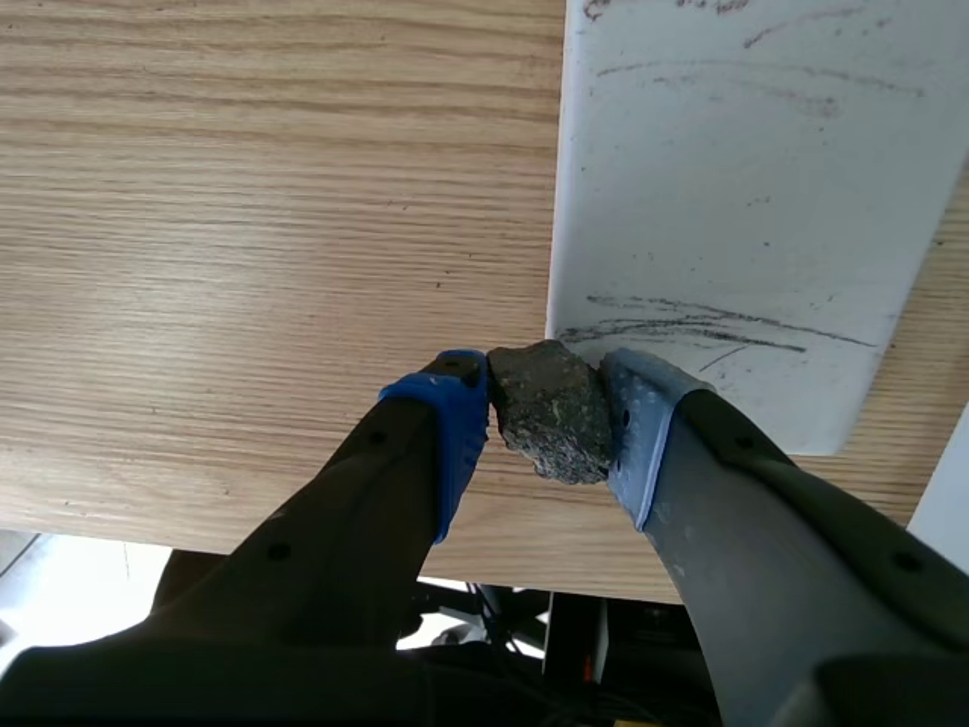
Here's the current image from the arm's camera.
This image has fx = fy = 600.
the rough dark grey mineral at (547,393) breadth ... 2 centimetres.
